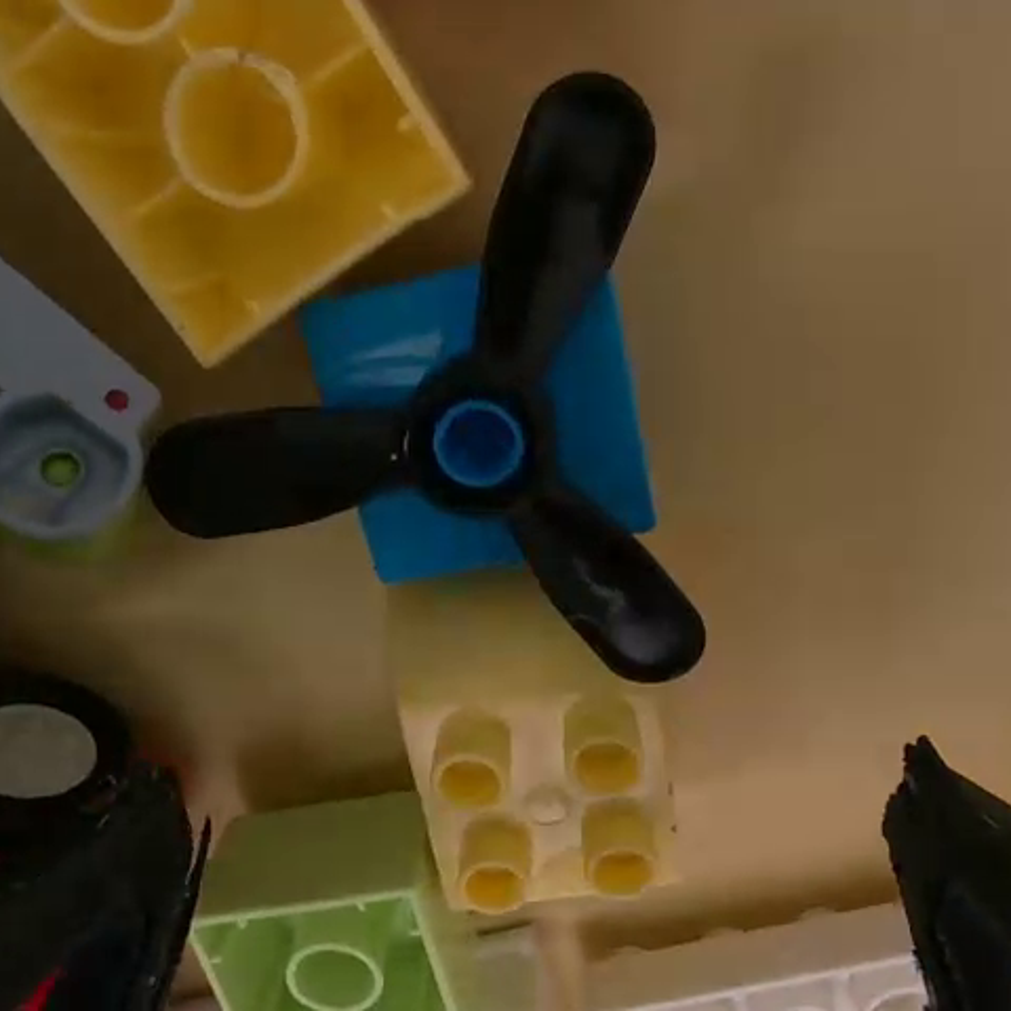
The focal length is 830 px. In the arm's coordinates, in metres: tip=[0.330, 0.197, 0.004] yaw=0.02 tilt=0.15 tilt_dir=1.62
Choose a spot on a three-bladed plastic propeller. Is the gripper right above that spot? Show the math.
Three-bladed plastic propeller: pixel (559, 234)
Going straight down, the gripper lands at: (527, 765)
Offset right in the image ≈ 0.003 m
Offset up in the image ≈ 0.063 m
Image right, in the arm's axes = (cos(yaw), sin(yaw)) = (cos(0.02), sin(0.02)) = (1.000, 0.020)
Image up, in the arm's axes = (-sin(yaw), cos(yaw)) = (-0.020, 1.000)
Move = offset right * image right + offset up * image up = 0.003 * (1.000, 0.020) + 0.063 * (-0.020, 1.000) = (0.002, 0.063) m
Target = tip + move = (0.330, 0.197) + (0.002, 0.063) = (0.332, 0.260) m
Length of the move = sqrt(0.002^2 + 0.063^2) = 0.063 m
Lined up (within 0.02 m)? 0.063 >= 0.02, so no
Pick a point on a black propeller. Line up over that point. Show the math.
Black propeller: pixel (426, 443)
Going straight down, the gripper lands at: (527, 765)
Offset right in the image ≈ -0.010 m
Offset up in the image ≈ 0.043 m
Image right, in the arm's axes = (cos(yaw), sin(yaw)) = (cos(0.02), sin(0.02)) = (1.000, 0.020)
Image up, in the arm's axes = (-sin(yaw), cos(yaw)) = (-0.020, 1.000)
Move = offset right * image right + offset up * image up = -0.010 * (1.000, 0.020) + 0.043 * (-0.020, 1.000) = (-0.011, 0.043) m
Target = tip + move = (0.330, 0.197) + (-0.011, 0.043) = (0.319, 0.240) m
Length of the move = sqrt((-0.011)^2 + 0.043^2) = 0.044 m
Already lined up (within 0.02 m)? 0.044 >= 0.02, so no
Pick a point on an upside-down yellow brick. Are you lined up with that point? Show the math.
Upside-down yellow brick: pixel (127, 137)
Going straight down, the gripper lands at: (527, 765)
Offset right in the image ≈ -0.040 m
Offset up in the image ≈ 0.073 m
Image right, in the arm's axes = (cos(yaw), sin(yaw)) = (cos(0.02), sin(0.02)) = (1.000, 0.020)
Image up, in the arm's axes = (-sin(yaw), cos(yaw)) = (-0.020, 1.000)
Move = offset right * image right + offset up * image up = -0.040 * (1.000, 0.020) + 0.073 * (-0.020, 1.000) = (-0.041, 0.072) m
Target = tip + move = (0.330, 0.197) + (-0.041, 0.072) = (0.289, 0.269) m
Length of the move = sqrt((-0.041)^2 + 0.072^2) = 0.083 m
Lined up (within 0.02 m)? 0.083 >= 0.02, so no
